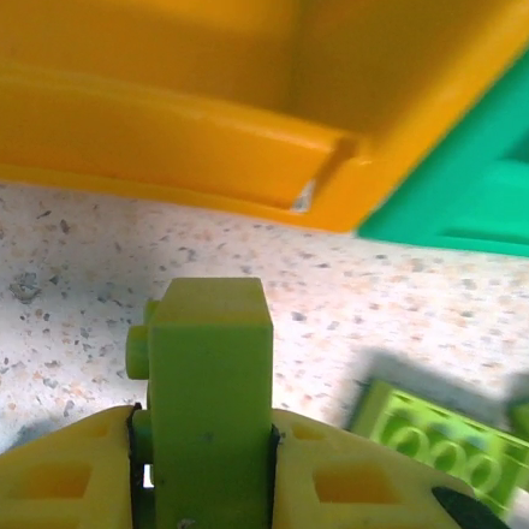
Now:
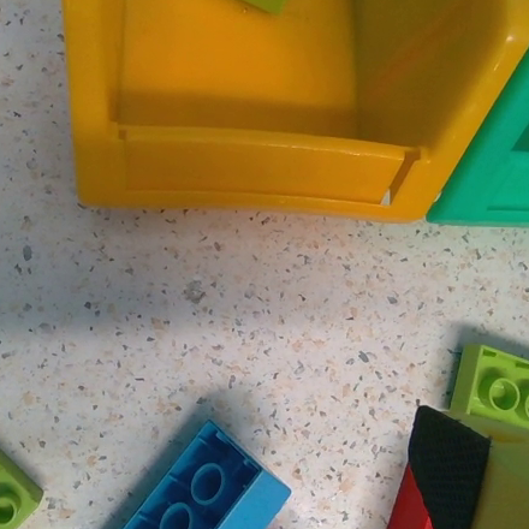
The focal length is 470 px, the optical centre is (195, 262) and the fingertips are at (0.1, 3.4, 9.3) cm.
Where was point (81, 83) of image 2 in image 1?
out of view
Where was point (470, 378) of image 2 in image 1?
[374, 418]
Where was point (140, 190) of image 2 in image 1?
out of view
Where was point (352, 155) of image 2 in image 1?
[254, 135]
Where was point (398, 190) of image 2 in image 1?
[320, 193]
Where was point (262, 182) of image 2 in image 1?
[108, 157]
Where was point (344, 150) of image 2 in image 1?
[242, 125]
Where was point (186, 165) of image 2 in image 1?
out of view
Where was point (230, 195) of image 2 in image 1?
[57, 173]
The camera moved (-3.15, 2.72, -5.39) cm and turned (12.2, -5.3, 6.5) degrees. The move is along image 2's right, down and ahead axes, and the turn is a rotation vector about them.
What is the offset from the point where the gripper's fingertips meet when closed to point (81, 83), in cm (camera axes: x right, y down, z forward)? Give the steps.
Match in image 1: out of view, so can't triangulate
Depth by eye ≈ 12.1 cm
Right of the camera = (x - centre x) * depth / focal length = (81 - 195) * 12.1 / 470 = -2.9 cm
Down from the camera = (y - centre y) * depth / focal length = (83 - 262) * 12.1 / 470 = -4.6 cm
Offset = (right, down, depth) - fingertips = (-2.9, -4.6, 12.1) - (0.1, 3.4, 9.3) = (-3.0, -8.0, 2.8) cm
Between the fingers? no
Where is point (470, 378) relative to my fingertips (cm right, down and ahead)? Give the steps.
Match in image 1: (374, 418)
Lens distortion: small
With the camera's turn undone = (374, 418) rotated by (-12.2, 5.3, -6.5) degrees = (472, 522)
Disparity in y = 522 - 378 = 144 px
Pixels from centre = 522 - 262 = 260 px
Depth = (focal length * move down - pixels from centre * move ahead) / disparity = (470 * 2.72 - 260 * (-5.39)) / 144 = (1278.4 - (-1401.4)) / 144 = 2679.8 / 144 = 18.6 cm
Right of the camera = (x - centre x) * depth / focal length = (470 - 195) * 18.6 / 470 = 10.9 cm
Down from the camera = (y - centre y) * depth / focal length = (378 - 262) * 18.6 / 470 = 4.6 cm
Offset = (right, down, depth) - fingertips = (10.9, 4.6, 18.6) - (0.1, 3.4, 9.3) = (10.8, 1.2, 9.3) cm
Between the fingers? no
